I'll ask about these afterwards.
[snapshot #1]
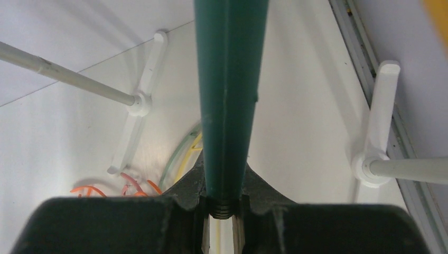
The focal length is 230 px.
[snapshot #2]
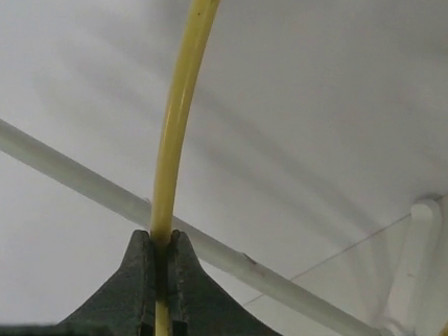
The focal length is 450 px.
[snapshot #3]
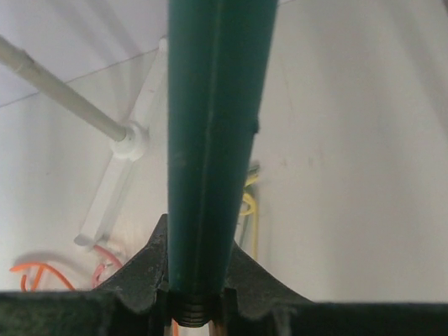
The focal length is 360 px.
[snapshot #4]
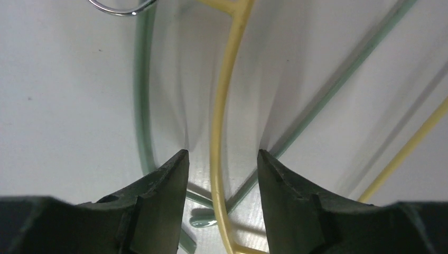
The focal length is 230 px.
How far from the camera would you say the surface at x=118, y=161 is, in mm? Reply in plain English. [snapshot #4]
Looks like 162 millimeters.
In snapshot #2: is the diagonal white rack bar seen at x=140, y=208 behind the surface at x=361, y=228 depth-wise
no
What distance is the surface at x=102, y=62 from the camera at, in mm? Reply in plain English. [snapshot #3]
I'd estimate 639 millimeters.
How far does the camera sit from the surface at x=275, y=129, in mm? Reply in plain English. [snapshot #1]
About 453 millimeters.
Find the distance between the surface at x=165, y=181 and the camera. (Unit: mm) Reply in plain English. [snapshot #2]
I'd say 125 millimeters.
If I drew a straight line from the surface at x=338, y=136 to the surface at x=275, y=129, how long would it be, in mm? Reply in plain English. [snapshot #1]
Approximately 115 millimeters.
